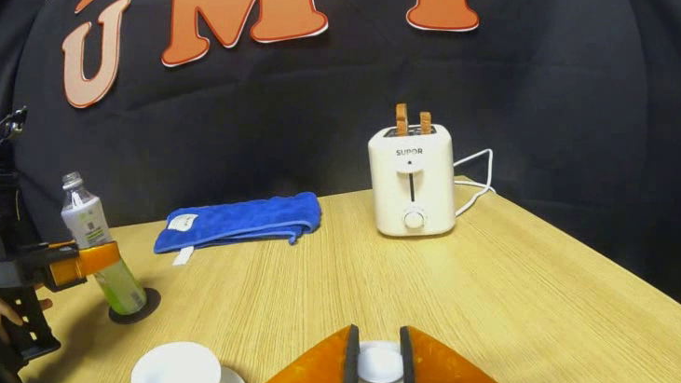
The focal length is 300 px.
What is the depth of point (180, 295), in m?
0.350
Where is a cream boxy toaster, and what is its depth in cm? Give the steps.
Location: (412, 170)
Edge pixels: (371, 172), (453, 169)
Apparent size = sqrt((453 - 371)**2 + (172 - 169)**2) = 82 px
Real size ~ 12.3 cm
Depth = focal length * real size / apparent size = 300 * 12.3 / 82 = 45.0 cm
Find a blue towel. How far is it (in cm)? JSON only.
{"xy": [279, 217], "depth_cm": 55.8}
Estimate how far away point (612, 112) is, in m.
0.451
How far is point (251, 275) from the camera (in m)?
0.406
